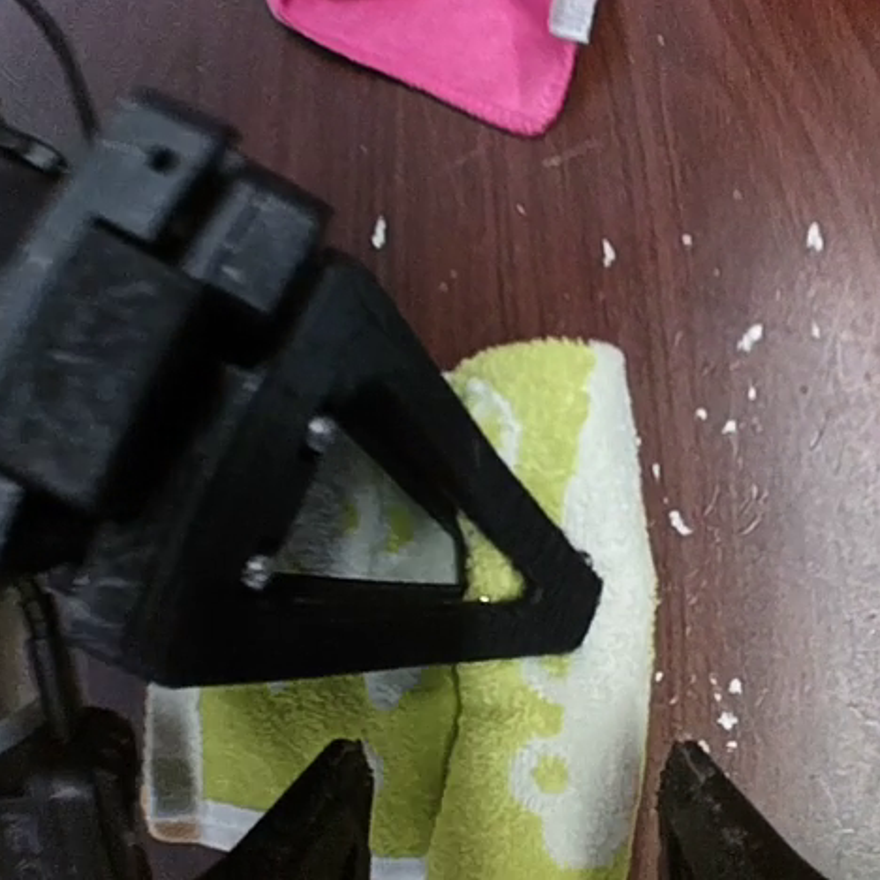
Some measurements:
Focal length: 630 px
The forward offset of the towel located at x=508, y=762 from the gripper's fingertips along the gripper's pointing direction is 10 mm.
